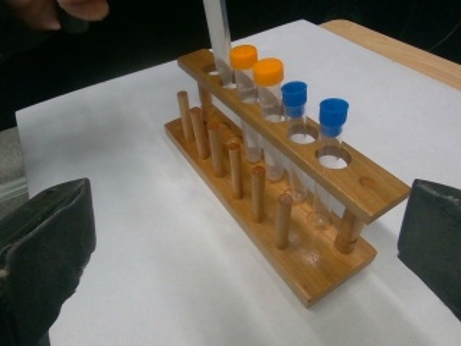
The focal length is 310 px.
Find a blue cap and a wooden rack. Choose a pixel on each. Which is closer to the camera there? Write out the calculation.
Blue cap: pixel (334, 105), depth: about 18.3 cm
Wooden rack: pixel (314, 255), depth: about 23.2 cm
Compare the depths: 18.3 < 23.2
Closer to the camera: blue cap
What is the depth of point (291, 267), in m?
0.228
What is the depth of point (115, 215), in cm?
29.4
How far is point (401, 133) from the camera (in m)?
0.339
